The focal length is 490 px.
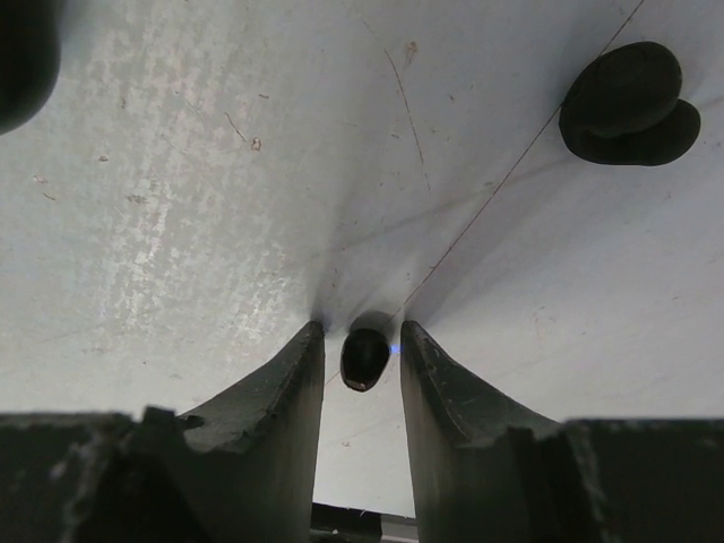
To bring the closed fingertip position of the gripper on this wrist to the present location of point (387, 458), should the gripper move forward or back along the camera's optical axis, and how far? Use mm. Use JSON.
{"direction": "forward", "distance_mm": 71}

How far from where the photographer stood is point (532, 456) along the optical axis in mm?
42

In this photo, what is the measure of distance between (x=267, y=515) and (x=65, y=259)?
0.306ft

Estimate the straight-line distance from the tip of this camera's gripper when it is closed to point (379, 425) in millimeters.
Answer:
65

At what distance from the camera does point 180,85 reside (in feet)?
0.31

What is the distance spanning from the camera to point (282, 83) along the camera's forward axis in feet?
0.31

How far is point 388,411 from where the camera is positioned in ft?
0.61

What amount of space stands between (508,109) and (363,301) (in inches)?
2.59

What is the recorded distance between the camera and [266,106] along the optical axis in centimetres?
9.7

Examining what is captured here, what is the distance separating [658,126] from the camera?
9.2 cm

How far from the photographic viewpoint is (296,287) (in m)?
0.14

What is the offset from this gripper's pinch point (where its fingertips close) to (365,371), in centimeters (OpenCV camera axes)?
(0.2, 1.2, -0.2)

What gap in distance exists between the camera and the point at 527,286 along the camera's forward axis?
137mm

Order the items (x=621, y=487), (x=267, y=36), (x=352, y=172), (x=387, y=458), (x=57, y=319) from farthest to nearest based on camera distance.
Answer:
(x=387, y=458) → (x=57, y=319) → (x=352, y=172) → (x=267, y=36) → (x=621, y=487)

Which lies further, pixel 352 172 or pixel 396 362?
pixel 396 362

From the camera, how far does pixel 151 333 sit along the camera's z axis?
15.0cm

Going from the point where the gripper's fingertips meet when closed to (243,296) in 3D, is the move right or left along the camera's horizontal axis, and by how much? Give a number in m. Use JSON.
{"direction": "left", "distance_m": 0.033}

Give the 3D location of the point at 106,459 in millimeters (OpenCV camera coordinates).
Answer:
(-18, 13, 34)

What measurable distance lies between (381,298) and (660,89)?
8.2 cm

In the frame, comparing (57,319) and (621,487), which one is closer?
(621,487)

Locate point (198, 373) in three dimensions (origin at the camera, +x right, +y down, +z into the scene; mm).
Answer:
(-56, 35, 166)

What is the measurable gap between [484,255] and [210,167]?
71 millimetres

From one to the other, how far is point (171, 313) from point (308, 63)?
0.282 ft

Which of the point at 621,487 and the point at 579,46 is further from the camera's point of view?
the point at 579,46

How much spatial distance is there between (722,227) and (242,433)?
0.412 feet

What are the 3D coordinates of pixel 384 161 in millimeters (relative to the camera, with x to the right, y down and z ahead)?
(5, -24, 107)

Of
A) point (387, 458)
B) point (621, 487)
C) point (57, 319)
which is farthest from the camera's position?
point (387, 458)
